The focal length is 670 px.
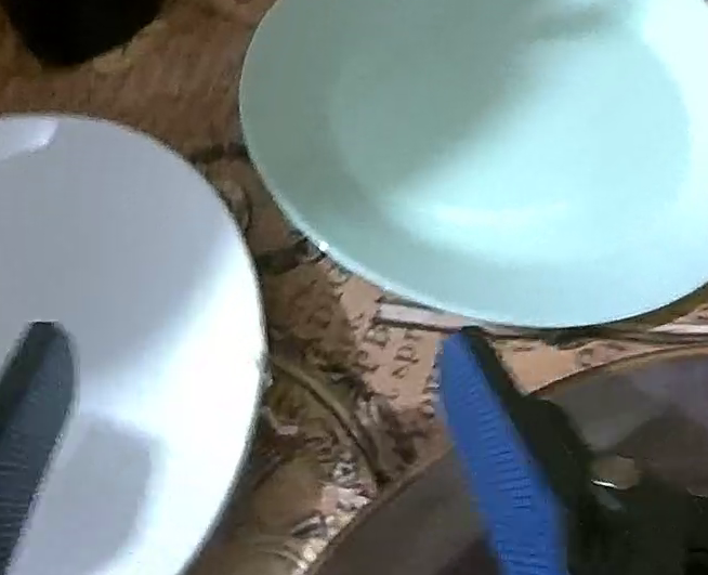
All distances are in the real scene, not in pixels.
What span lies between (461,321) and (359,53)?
0.112 meters

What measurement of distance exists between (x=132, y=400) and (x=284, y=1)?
0.504ft

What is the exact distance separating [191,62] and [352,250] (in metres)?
0.120

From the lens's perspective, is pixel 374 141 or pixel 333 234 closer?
pixel 333 234

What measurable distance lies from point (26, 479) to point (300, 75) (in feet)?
0.570

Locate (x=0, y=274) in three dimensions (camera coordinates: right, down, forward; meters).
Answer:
(-0.114, -0.001, 0.196)

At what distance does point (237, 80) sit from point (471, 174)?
99 mm

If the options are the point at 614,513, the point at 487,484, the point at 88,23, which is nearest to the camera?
the point at 614,513

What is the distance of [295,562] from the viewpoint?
0.146 m

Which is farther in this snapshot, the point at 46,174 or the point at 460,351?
the point at 46,174

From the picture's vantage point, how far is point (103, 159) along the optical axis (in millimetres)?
201

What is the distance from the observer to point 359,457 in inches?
6.34

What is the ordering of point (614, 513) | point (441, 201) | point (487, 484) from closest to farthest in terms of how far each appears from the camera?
point (614, 513)
point (487, 484)
point (441, 201)

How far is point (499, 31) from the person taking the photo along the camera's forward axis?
23.9cm

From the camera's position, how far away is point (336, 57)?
23.1 cm

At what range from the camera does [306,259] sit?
0.636ft

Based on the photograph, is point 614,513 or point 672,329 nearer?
point 614,513

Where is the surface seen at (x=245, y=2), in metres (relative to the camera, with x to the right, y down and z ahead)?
(-0.041, -0.111, 0.241)

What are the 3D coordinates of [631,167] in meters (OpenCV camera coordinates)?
(0.091, -0.035, 0.202)

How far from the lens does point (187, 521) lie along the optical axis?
137 mm

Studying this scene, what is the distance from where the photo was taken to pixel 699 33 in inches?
8.51

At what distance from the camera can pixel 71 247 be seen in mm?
196

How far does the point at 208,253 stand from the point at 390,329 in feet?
0.175
